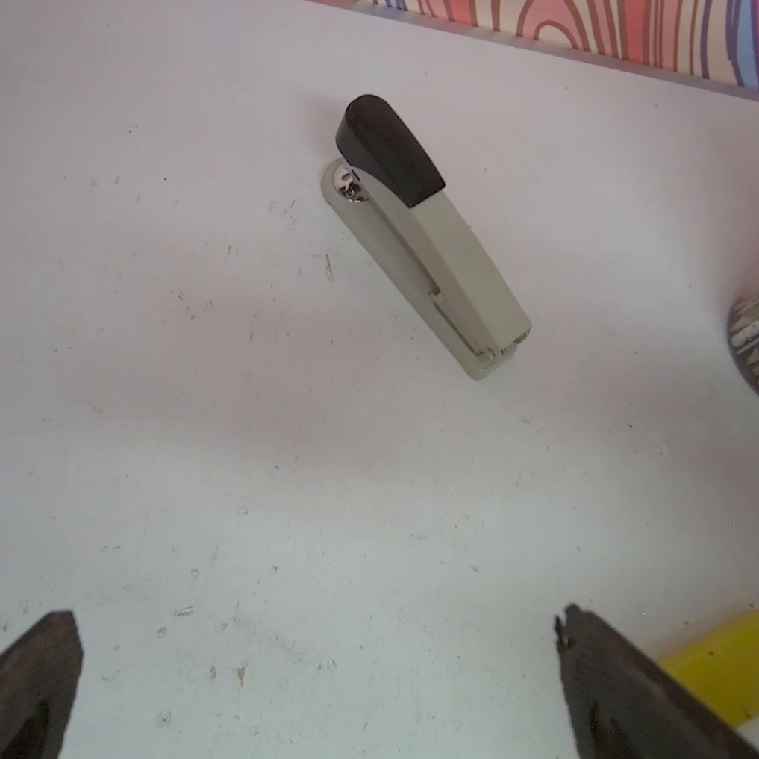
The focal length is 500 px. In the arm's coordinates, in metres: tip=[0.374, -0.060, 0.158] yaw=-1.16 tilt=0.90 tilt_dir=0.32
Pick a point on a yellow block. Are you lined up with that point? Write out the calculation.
Yellow block: pixel (736, 666)
Spot straight below the gripper: (281, 620)
Error right in the picture: about 0.201 m
Error up in the picture: about -0.018 m
Picture right, in the arm's axes = (cos(yaw), sin(yaw)) = (cos(-1.16), sin(-1.16)) = (0.399, -0.917)
Picture up, in the arm's axes = (-sin(yaw), cos(yaw)) = (0.917, 0.399)
Move = error right * picture right + error up * picture up = 0.201 * (0.399, -0.917) + (-0.018) * (0.917, 0.399) = (0.064, -0.191) m
Goal = tip + move = (0.374, -0.060) + (0.064, -0.191) = (0.438, -0.251) m
Distance to move = sqrt(0.064^2 + (-0.191)^2) = 0.201 m
Lined up (within 0.02 m)? 0.201 >= 0.02, so no
